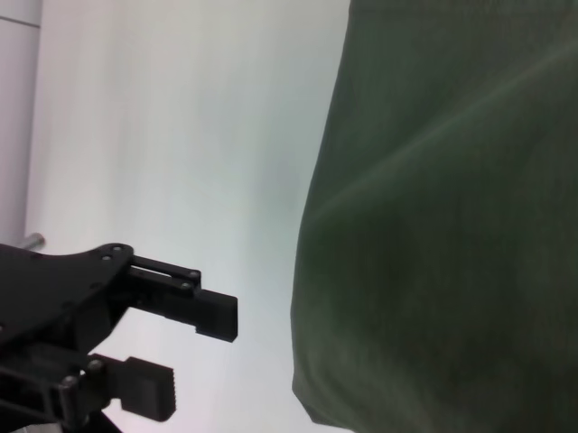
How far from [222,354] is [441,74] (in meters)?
0.252

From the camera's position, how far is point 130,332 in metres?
0.514

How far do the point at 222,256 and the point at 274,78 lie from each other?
13.4cm

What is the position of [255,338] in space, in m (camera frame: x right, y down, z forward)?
(-0.028, 0.083, 0.377)

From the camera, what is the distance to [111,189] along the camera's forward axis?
55.0 centimetres

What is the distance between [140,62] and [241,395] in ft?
1.032

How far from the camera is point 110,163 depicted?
1.814 feet

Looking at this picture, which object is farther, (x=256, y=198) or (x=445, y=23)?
(x=256, y=198)

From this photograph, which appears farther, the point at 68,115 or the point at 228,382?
the point at 68,115

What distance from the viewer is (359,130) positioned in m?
0.292

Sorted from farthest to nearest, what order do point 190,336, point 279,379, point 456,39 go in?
point 190,336 → point 279,379 → point 456,39

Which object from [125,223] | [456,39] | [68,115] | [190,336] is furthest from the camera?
[68,115]

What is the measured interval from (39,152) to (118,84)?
0.231 metres

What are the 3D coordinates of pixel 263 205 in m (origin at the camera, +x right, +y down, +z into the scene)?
(-0.022, -0.009, 0.374)

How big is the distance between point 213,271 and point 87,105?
294 millimetres

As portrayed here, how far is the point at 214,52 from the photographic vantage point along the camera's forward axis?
423mm

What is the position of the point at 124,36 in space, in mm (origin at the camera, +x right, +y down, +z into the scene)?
(-166, -177, 536)

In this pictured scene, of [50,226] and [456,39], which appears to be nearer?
[456,39]

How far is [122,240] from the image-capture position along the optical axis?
52.8 cm

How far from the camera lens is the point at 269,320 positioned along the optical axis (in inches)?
14.42

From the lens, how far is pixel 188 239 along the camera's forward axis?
0.442 meters

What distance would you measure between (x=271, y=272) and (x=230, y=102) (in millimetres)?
132

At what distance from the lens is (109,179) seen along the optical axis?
1.811ft
